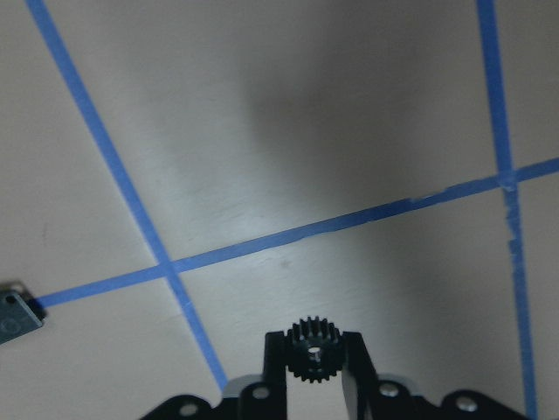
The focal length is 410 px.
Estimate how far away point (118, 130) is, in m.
0.262
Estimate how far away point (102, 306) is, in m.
0.326
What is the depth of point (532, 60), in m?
0.242
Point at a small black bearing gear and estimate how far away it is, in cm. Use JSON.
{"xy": [315, 346], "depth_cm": 14.6}
